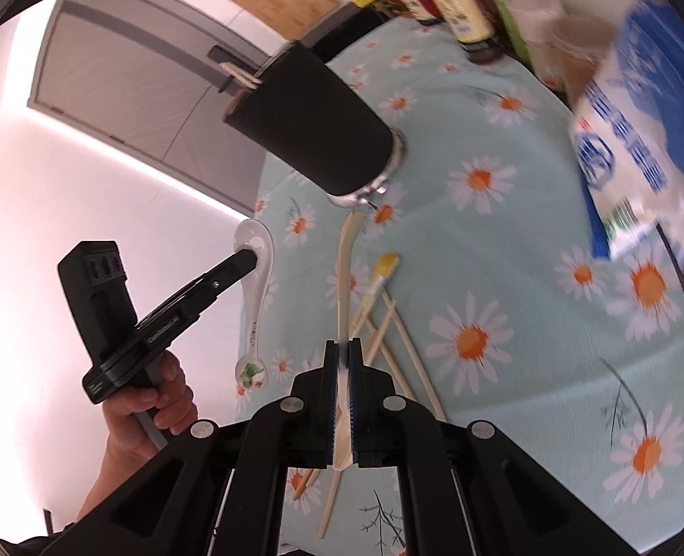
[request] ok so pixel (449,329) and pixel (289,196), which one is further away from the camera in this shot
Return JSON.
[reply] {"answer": "pixel (289,196)"}
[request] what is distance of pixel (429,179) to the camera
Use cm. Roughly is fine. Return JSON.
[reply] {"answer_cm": 25}
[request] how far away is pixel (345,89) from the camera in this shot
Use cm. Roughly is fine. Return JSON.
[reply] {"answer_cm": 23}
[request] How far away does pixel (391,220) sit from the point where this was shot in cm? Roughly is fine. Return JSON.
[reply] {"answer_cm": 27}
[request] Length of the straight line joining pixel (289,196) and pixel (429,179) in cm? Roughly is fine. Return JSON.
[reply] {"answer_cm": 24}
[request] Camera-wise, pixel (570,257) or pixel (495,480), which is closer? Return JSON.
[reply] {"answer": "pixel (495,480)"}
